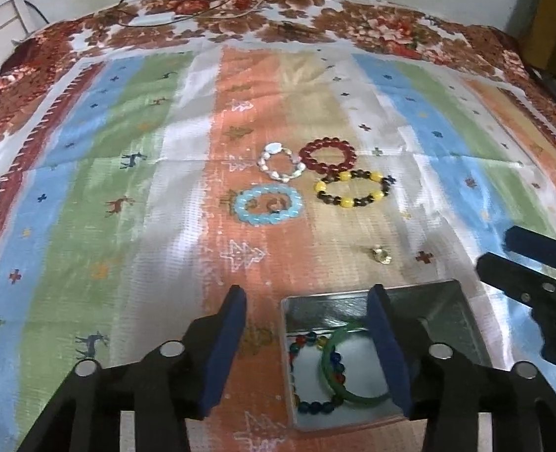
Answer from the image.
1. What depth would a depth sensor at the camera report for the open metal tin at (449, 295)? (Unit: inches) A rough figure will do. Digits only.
8
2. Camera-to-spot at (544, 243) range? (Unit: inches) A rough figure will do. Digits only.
6
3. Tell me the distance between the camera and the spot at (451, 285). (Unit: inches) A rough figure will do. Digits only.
8
